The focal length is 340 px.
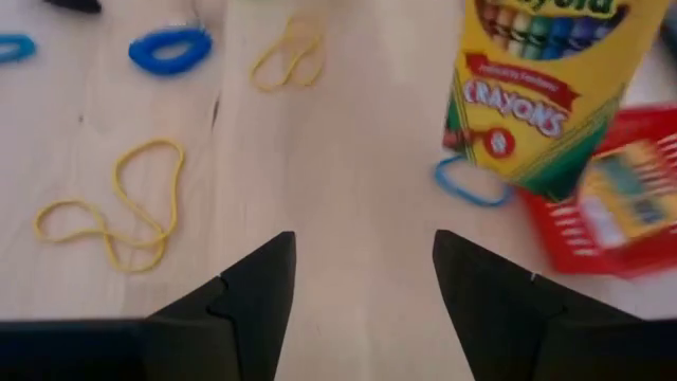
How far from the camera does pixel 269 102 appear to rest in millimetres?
269

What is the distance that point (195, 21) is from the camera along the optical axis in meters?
0.29

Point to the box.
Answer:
(538, 85)

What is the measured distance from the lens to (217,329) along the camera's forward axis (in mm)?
53

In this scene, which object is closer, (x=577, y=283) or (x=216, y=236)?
(x=216, y=236)

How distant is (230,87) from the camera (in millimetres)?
268

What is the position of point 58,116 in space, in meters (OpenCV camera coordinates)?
(-0.192, -0.049, 0.235)

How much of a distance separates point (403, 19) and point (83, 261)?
0.33 metres

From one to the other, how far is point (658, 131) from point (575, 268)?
165 mm

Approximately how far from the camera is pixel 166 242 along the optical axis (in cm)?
21.3

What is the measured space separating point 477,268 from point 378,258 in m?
0.16

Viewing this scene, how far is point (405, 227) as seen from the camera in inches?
9.70

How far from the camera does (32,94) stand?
0.780 feet

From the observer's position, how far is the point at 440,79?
0.31 m

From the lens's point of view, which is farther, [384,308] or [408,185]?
[408,185]

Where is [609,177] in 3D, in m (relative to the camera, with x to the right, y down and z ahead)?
(0.233, -0.010, 0.291)

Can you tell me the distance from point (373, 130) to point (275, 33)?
0.12 meters

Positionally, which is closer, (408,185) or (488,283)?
(488,283)
